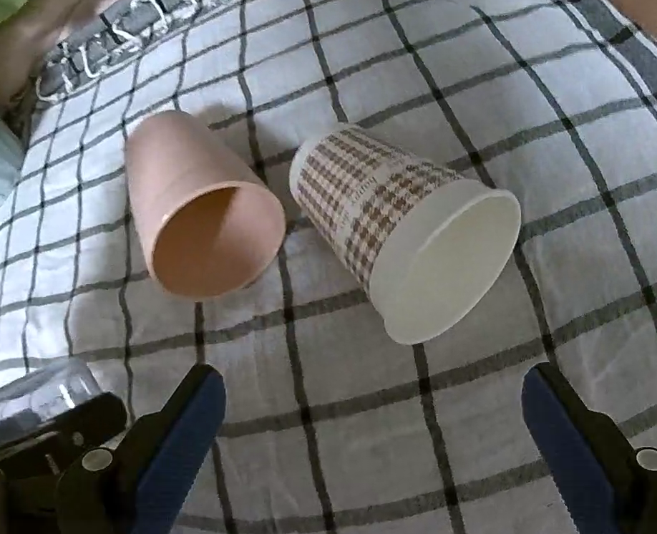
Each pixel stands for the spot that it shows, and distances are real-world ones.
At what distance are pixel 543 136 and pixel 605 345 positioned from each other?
0.394 feet

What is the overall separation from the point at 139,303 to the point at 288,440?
13.6 centimetres

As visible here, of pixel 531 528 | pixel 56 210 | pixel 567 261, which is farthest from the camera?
pixel 56 210

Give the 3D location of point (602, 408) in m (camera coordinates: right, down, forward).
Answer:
(0.119, 0.064, 0.160)

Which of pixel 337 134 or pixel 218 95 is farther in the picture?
pixel 218 95

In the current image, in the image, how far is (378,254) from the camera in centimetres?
16.0

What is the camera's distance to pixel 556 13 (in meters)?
0.247

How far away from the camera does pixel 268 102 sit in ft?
0.985

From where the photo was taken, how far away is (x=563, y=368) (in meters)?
0.174

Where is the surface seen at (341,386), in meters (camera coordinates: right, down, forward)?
(0.006, 0.058, 0.207)

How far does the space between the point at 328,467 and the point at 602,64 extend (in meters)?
0.286

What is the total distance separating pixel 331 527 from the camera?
0.182m

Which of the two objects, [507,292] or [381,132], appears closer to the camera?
[507,292]

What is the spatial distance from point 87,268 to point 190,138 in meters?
0.152

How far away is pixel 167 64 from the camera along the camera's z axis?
0.375 metres

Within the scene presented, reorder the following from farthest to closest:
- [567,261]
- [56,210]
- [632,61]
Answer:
[56,210] > [632,61] > [567,261]

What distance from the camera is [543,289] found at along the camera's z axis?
19.0 cm

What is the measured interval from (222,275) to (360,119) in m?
0.126

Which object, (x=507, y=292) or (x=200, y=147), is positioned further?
(x=200, y=147)

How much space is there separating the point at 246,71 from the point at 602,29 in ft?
0.891

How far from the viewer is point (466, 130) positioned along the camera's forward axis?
236 mm

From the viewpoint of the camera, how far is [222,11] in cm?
37.8

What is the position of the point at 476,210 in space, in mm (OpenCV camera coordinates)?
(57, -22, 164)
